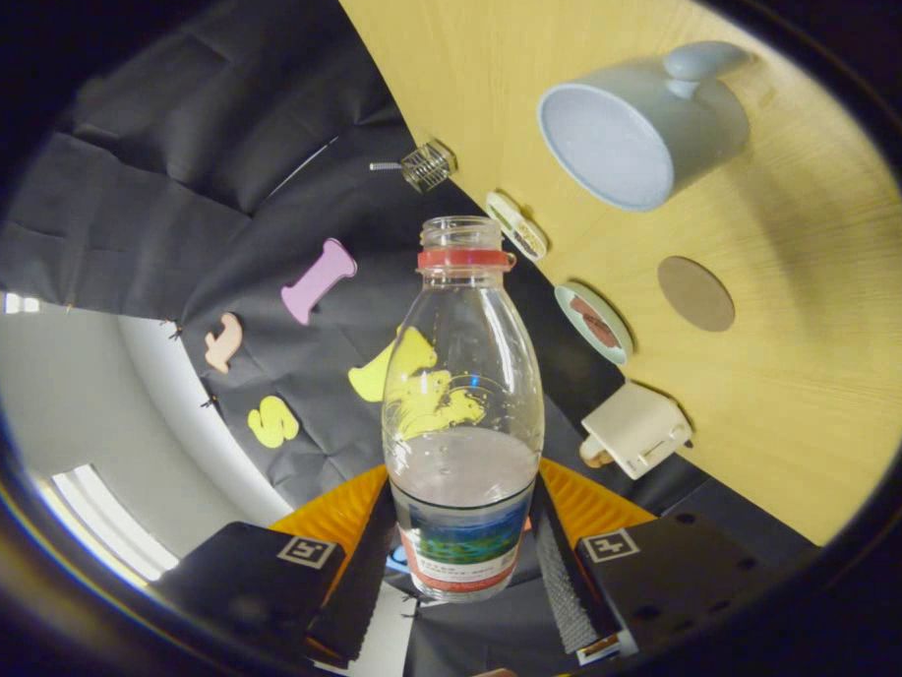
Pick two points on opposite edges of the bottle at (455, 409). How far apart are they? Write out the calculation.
Real span: about 5.5 cm
Edges: (383, 409), (543, 409)
Apparent span = 543 - 383 = 160 px
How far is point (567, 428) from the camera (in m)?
0.792
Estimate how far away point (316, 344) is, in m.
0.963
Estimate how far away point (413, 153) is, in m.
0.561
